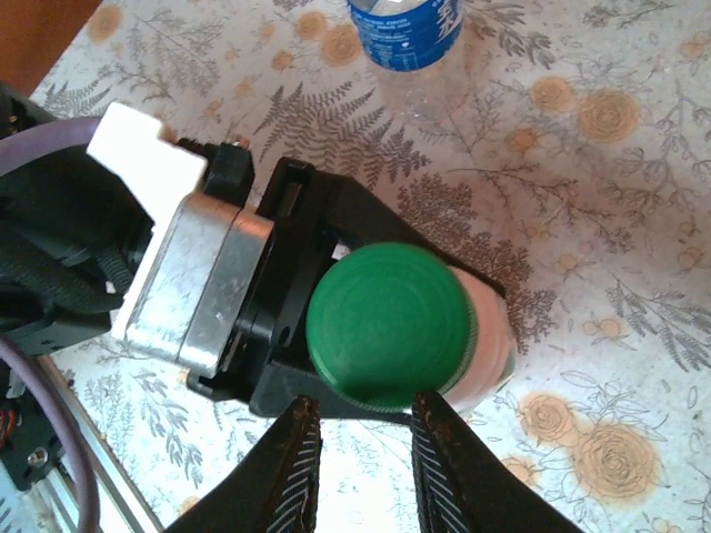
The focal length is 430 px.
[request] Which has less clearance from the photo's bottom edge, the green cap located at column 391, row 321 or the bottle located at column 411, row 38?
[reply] The green cap
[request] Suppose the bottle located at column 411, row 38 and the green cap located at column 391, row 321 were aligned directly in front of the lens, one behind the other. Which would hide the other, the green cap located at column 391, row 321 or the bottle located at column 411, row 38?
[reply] The green cap
